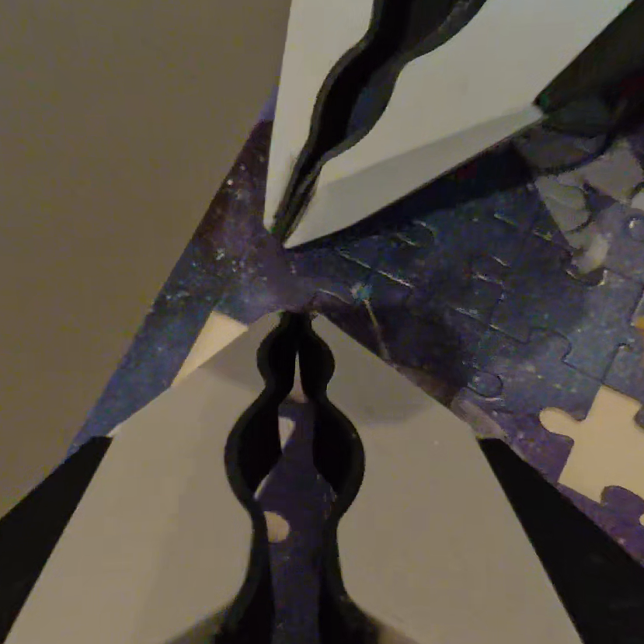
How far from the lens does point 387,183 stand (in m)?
0.135

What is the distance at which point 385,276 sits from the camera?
6.36 inches

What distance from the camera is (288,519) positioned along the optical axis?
0.144 m

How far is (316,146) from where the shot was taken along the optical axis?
137mm

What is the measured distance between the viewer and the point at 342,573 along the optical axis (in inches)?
2.86

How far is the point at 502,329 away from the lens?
0.158 m
